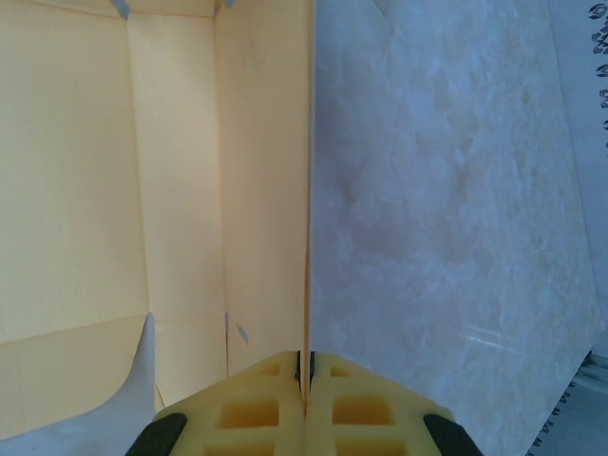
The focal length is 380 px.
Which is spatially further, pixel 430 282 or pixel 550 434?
pixel 550 434

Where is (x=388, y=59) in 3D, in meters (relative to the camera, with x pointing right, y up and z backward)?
(0.062, 0.127, -0.274)

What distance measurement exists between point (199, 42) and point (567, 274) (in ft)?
1.614

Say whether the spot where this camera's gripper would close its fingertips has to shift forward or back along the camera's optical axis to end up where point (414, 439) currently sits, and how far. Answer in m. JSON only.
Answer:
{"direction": "back", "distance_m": 0.037}

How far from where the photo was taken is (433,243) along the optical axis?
0.314 metres

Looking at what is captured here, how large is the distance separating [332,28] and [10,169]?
0.200 m

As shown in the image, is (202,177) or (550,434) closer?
(202,177)

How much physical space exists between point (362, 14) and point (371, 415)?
0.266 metres

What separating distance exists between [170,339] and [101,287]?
4.4 cm

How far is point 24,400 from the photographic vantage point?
0.526 ft

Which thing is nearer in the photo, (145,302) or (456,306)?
(145,302)

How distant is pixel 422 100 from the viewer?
0.974ft

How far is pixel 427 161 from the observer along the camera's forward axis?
305 millimetres

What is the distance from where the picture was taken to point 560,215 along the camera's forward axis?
44.0cm

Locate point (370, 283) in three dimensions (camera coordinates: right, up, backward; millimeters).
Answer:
(49, -38, -276)

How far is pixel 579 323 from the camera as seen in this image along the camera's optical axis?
488mm

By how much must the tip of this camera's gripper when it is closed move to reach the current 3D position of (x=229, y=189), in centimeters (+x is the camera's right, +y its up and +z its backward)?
(-3.7, 5.6, -8.9)

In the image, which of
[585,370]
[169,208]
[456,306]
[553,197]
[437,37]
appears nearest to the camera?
[169,208]

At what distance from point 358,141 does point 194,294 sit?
0.151 metres

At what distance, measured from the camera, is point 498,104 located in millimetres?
356

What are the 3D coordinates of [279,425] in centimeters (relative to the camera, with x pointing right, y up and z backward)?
(-0.4, -3.2, -6.1)

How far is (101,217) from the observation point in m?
0.170

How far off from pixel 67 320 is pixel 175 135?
99 millimetres

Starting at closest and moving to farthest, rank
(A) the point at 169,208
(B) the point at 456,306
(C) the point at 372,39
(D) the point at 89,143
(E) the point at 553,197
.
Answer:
(D) the point at 89,143
(A) the point at 169,208
(C) the point at 372,39
(B) the point at 456,306
(E) the point at 553,197

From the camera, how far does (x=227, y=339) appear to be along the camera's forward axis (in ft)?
0.668

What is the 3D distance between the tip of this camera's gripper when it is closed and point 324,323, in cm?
16.5

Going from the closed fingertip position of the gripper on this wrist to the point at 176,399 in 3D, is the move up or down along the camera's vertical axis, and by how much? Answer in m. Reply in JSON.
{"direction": "down", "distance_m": 0.053}
